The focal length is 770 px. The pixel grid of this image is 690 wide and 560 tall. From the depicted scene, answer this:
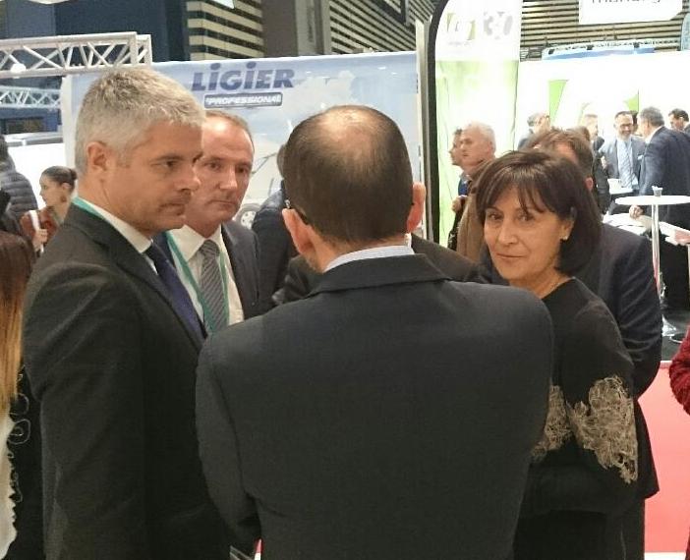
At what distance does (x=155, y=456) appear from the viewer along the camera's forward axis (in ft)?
4.20

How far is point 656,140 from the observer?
705 cm

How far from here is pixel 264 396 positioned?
91cm

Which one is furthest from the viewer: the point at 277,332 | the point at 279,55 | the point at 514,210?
the point at 279,55

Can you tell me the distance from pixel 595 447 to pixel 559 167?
577 mm

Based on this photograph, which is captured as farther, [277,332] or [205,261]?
[205,261]

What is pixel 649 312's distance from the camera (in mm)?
2184

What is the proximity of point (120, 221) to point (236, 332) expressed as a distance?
17.7 inches

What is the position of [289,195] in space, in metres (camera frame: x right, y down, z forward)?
(-0.07, -0.11, 0.98)

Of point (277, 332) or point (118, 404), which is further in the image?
point (118, 404)

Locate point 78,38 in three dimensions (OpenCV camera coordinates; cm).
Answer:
(-194, -175, 559)

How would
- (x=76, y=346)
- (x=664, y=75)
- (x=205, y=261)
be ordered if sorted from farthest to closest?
(x=664, y=75) > (x=205, y=261) > (x=76, y=346)

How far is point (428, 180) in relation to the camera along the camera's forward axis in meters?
5.13

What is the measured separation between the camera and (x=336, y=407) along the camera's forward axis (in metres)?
0.92

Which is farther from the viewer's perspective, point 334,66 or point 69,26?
point 69,26

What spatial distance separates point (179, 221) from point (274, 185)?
411 cm

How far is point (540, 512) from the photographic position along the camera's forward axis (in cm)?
133

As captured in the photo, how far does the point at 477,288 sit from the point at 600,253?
4.36 feet

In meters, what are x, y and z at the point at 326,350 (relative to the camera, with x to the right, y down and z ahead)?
(-0.02, 0.08, 0.91)

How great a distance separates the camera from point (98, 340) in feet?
3.75

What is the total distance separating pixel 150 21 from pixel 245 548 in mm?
7807

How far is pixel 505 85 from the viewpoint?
5.59 m

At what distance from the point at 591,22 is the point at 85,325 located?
8.54 metres
